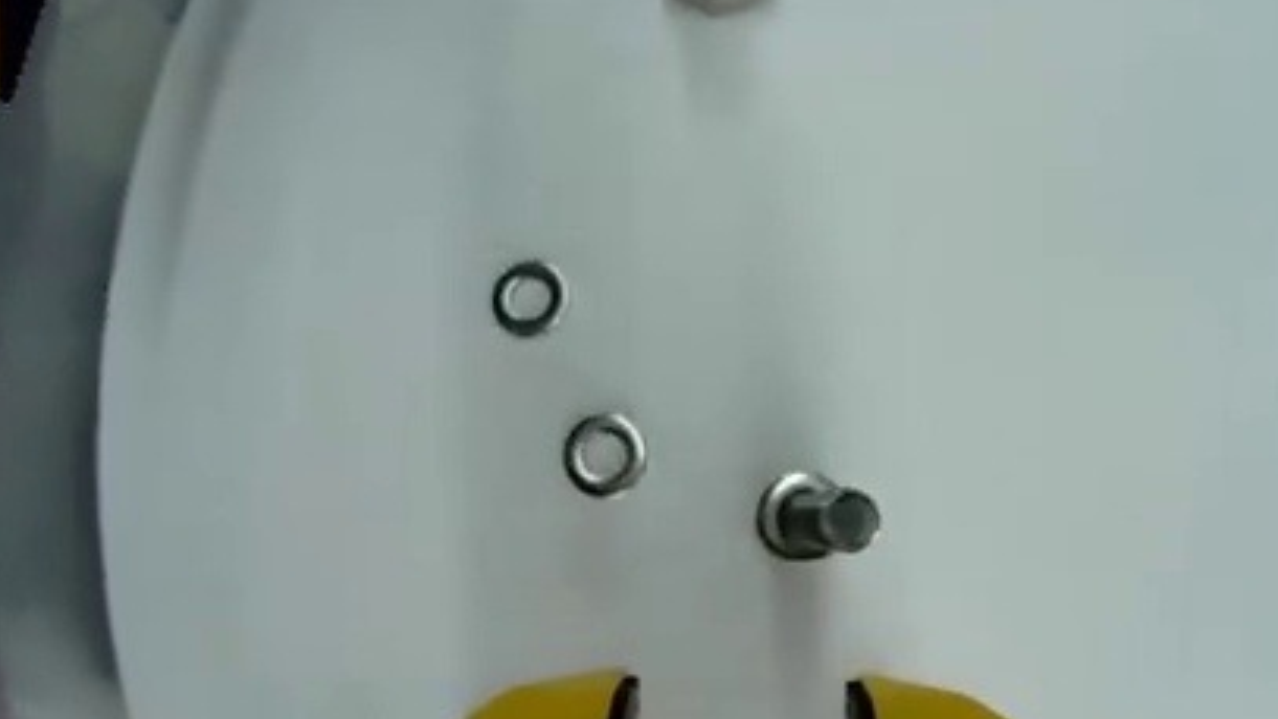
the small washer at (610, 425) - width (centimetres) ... 2
